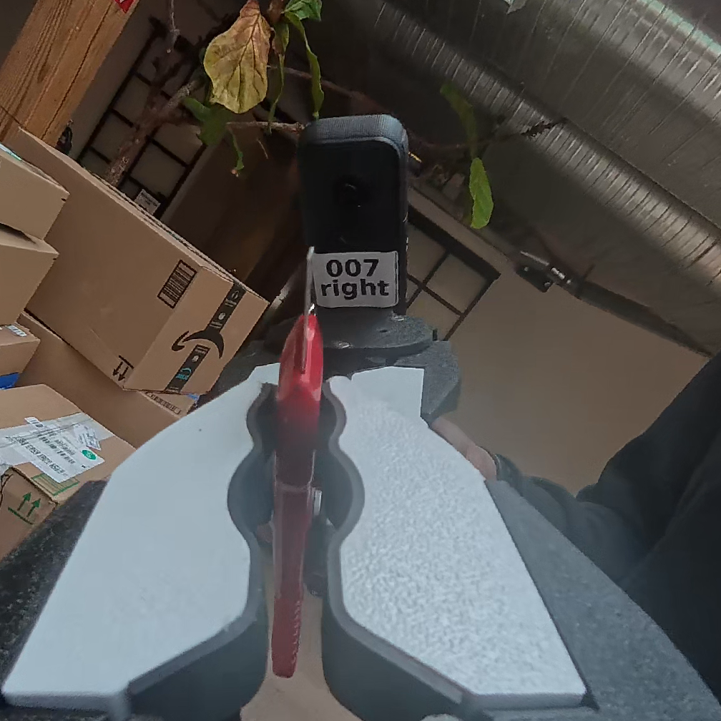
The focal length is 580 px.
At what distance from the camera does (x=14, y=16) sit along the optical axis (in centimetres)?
419.8

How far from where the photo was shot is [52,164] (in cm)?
103.8

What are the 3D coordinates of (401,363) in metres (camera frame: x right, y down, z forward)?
(0.014, 0.003, 0.230)

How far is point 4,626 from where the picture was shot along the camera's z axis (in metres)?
0.06

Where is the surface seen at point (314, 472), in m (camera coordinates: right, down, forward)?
(-0.010, 0.024, 0.117)

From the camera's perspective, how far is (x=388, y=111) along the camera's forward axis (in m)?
3.93

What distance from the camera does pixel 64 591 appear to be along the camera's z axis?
0.07 meters

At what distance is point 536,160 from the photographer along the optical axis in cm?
327.2

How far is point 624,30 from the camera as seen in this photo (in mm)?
2230

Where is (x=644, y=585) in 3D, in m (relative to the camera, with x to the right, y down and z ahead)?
(0.151, 0.126, 0.321)

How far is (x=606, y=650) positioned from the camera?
0.223 ft

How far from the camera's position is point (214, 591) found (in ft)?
0.23
